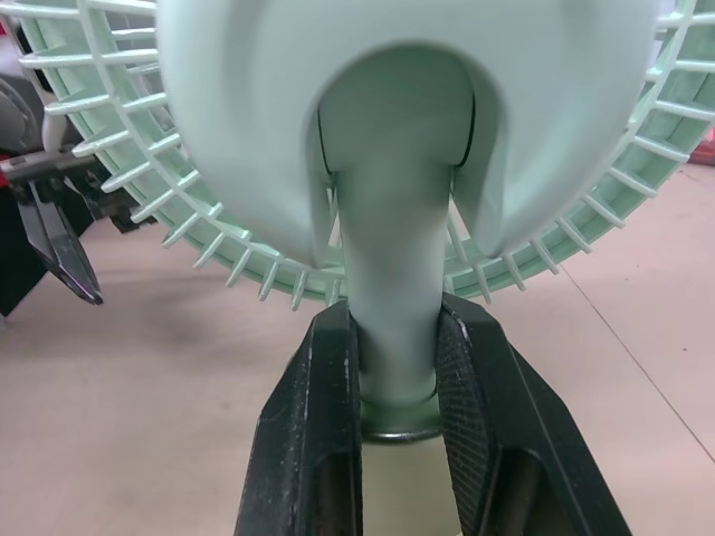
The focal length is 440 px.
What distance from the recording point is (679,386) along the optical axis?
21.9 centimetres

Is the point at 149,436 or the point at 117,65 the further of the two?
the point at 149,436

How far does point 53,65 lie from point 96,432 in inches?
7.87

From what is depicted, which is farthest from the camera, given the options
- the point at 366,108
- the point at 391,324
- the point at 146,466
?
the point at 146,466

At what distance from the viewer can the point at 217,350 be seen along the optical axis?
0.871ft

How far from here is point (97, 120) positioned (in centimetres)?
8.8

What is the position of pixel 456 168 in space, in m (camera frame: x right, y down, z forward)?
(0.015, -0.016, 0.064)

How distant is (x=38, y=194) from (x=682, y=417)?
0.319m

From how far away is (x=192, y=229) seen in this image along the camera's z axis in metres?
0.096

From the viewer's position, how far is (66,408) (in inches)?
9.24

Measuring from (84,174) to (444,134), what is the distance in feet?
0.676

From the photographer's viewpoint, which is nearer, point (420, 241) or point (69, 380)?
point (420, 241)

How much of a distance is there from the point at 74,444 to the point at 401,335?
21.6cm

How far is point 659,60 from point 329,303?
8.5cm

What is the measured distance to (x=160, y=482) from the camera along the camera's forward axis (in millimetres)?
199

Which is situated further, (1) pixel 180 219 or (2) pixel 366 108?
(1) pixel 180 219

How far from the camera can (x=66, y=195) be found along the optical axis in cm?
21.0

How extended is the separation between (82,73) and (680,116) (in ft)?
0.388

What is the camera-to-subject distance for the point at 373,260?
0.072 meters

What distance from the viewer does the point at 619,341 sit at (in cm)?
24.6

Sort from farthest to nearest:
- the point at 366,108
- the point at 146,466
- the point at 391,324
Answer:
the point at 146,466 > the point at 391,324 > the point at 366,108

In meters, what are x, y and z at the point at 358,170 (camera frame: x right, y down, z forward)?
(0.000, -0.015, 0.063)

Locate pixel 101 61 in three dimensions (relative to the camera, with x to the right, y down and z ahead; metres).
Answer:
(-0.048, -0.040, 0.080)
